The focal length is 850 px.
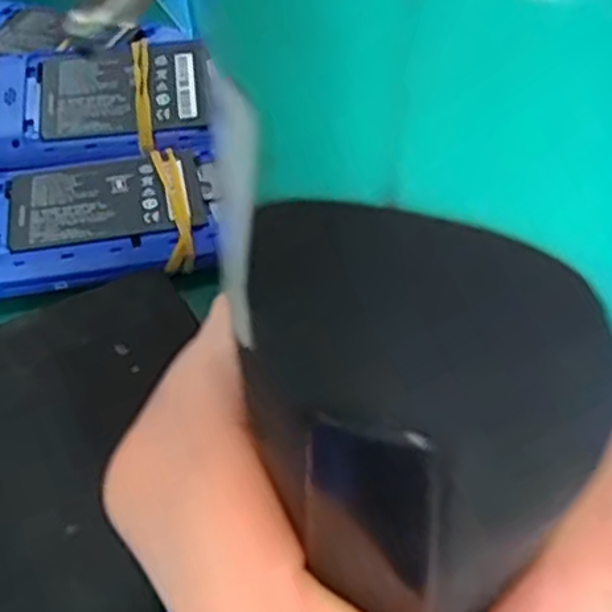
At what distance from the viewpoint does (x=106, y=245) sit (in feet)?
1.208

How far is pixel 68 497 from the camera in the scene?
0.955 feet

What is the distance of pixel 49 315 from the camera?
1.153 feet

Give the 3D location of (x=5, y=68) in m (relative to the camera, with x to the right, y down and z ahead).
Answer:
(-0.164, -0.130, 0.438)

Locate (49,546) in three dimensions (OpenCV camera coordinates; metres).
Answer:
(-0.086, 0.081, 0.278)

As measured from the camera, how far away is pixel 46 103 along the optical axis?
1.409 ft

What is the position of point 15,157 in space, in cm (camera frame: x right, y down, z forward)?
(-15.0, -7.6, 41.6)

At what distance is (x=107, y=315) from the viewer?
13.84 inches

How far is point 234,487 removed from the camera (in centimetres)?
9.1

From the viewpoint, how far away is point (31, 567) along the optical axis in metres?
0.272

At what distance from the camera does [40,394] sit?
0.322 metres

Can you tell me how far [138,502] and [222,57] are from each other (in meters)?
0.404

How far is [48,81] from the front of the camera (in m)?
0.436
